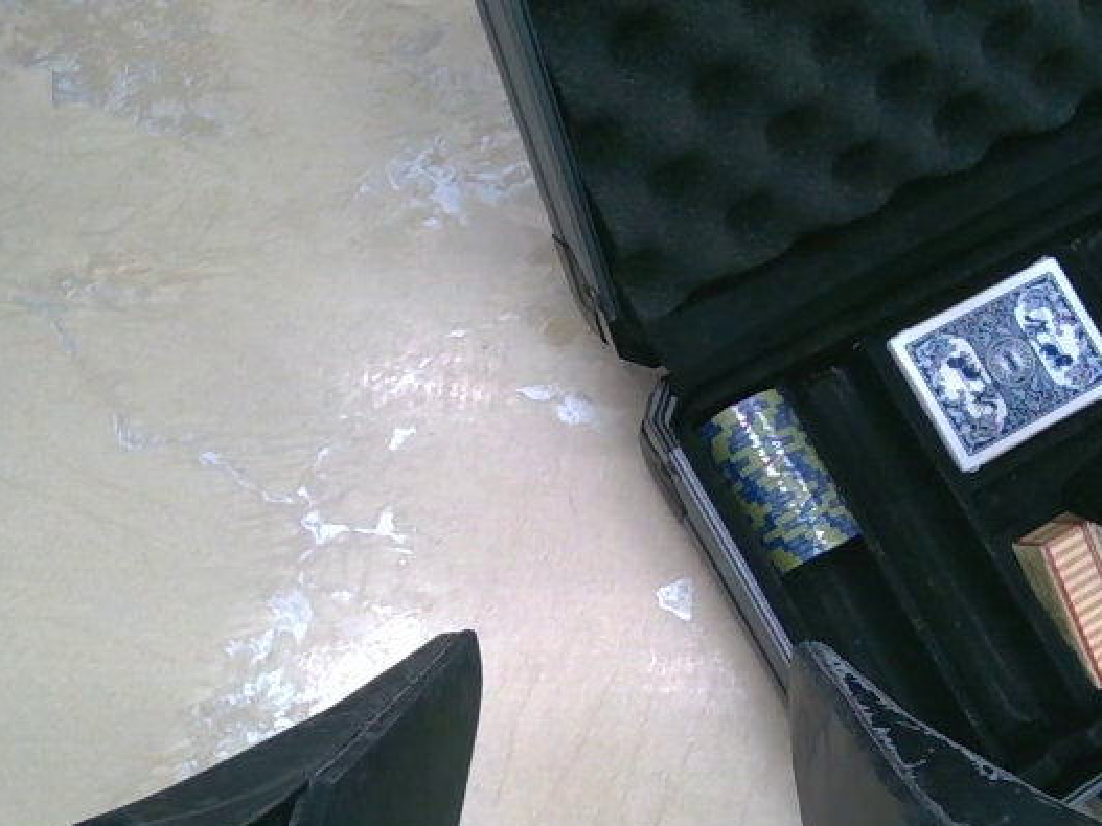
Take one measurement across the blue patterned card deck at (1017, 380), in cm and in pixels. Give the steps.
True span ≈ 6.5 cm
Edges: (972, 298), (1045, 430)
Span in pixels = √((1045 − 972)² + (430 − 298)²) = 151 px
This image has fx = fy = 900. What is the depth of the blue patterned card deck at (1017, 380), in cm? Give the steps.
Depth = focal length × true span ÷ span in pixels = 900 × 6.5 ÷ 151 = 38.7 cm
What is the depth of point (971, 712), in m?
0.358
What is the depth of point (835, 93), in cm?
33.0
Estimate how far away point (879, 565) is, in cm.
36.4
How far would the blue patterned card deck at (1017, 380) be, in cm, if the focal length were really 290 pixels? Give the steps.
Depth = focal length × true span ÷ span in pixels = 290 × 6.5 ÷ 151 = 12.5 cm
